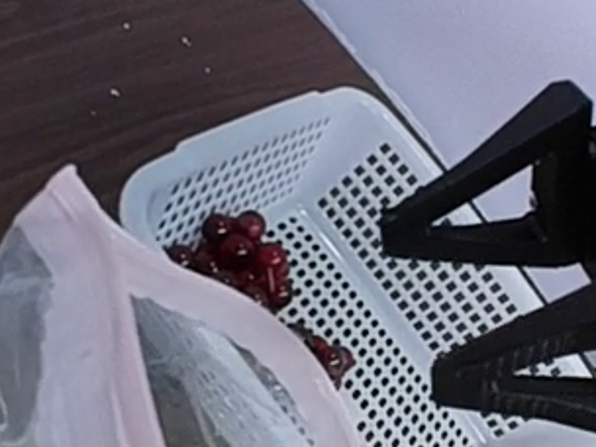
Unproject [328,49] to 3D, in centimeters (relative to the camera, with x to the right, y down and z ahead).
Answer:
(3.5, -19.3, 71.8)

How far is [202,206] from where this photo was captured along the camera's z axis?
1.324 feet

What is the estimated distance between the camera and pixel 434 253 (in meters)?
0.21

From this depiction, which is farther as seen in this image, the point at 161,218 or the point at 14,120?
the point at 14,120

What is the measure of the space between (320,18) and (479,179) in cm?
58.8

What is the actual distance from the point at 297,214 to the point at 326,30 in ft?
0.97

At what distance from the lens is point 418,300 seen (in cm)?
51.3

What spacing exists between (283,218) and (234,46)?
0.20 meters

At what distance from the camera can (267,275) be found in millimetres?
403

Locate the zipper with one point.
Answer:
[106, 365]

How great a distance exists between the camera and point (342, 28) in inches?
31.10

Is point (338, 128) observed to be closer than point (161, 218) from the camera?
No

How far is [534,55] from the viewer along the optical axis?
0.67m

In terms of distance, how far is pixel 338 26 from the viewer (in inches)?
31.13

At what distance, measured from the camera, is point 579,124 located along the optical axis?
0.20 meters

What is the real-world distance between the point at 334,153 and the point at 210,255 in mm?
147

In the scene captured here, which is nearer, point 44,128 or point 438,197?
point 438,197

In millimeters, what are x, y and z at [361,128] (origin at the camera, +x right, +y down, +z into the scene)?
(48, -72, 496)
